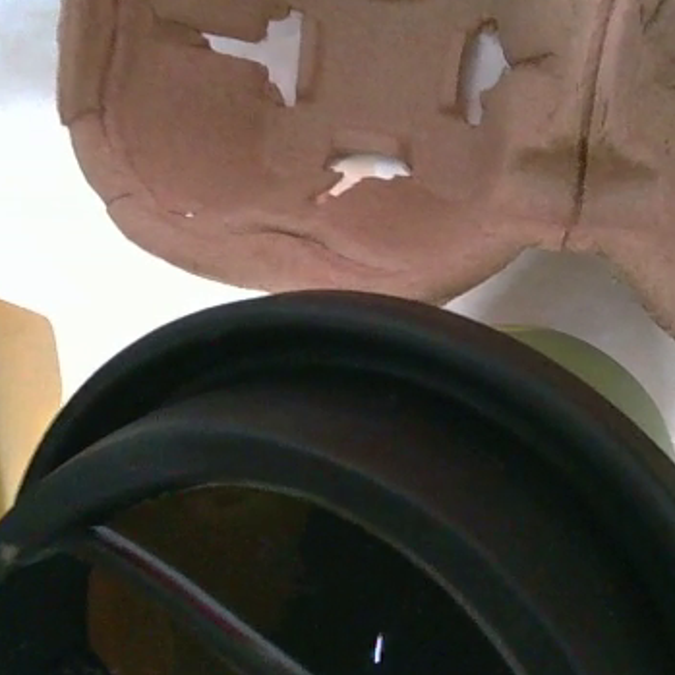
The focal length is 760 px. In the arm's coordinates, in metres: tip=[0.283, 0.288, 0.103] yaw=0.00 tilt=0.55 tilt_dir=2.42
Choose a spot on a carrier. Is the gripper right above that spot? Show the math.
Carrier: pixel (525, 99)
Where the gripper would land: (538, 457)
Offset right in the image ≈ 0.002 m
Offset up in the image ≈ 0.076 m
Image right, in the arm's axes = (cos(yaw), sin(yaw)) = (cos(0.00), sin(0.00)) = (1.000, 0.000)
Image up, in the arm's axes = (-sin(yaw), cos(yaw)) = (0.000, 1.000)
Move = offset right × image right + offset up × image up = 0.002 × (1.000, 0.000) + 0.076 × (0.000, 1.000) = (0.002, 0.076) m
Target = tip + move = (0.283, 0.288) + (0.002, 0.076) = (0.285, 0.364) m
Distance to move = √(0.002² + 0.076²) = 0.076 m
Lined up (within 0.02 m)? 0.076 ≥ 0.02, so no
